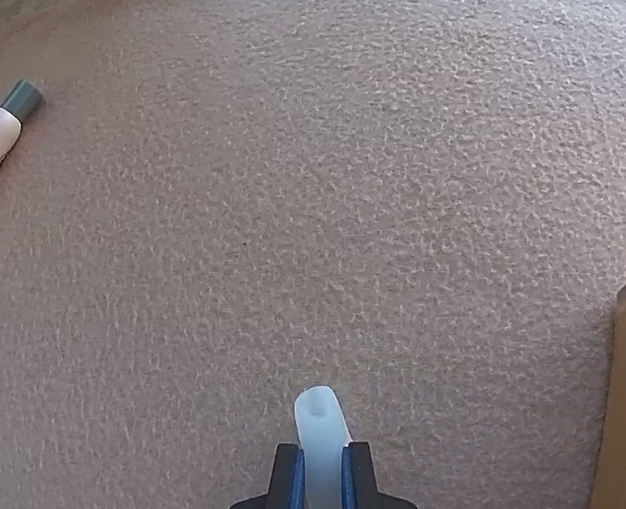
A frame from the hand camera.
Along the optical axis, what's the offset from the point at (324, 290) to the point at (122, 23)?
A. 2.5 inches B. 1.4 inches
A
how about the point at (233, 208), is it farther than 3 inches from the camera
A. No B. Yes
B
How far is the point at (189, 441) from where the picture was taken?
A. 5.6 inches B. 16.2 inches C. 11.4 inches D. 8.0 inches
A
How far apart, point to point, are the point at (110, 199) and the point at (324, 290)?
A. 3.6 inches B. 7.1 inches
A
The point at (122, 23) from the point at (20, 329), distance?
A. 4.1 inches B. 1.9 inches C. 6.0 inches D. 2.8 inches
C
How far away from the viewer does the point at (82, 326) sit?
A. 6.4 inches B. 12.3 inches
A
